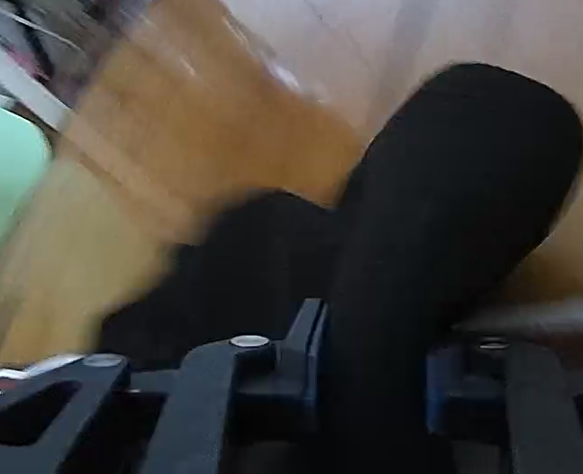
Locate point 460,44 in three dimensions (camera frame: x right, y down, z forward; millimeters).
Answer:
(99, -113, 377)

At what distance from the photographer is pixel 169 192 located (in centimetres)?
57.4

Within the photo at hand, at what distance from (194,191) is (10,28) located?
2085 mm

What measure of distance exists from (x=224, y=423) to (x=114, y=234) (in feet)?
1.835

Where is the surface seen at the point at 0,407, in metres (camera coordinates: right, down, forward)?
(-0.038, 0.023, 0.081)

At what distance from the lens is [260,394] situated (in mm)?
93

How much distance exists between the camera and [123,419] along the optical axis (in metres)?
0.088

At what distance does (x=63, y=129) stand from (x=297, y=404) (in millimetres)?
1142

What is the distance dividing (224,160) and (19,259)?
0.448 metres

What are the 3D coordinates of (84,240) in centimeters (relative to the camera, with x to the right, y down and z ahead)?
(-21.7, 0.6, 68.2)

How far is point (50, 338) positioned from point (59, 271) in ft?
0.386

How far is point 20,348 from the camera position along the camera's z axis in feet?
2.026

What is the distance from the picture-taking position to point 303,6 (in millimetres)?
638

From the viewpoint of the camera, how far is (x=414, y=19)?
0.442m

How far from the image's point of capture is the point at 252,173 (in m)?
0.474

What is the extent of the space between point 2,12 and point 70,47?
302mm

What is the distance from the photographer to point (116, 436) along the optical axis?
0.278 ft

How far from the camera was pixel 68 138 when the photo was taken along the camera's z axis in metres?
1.125
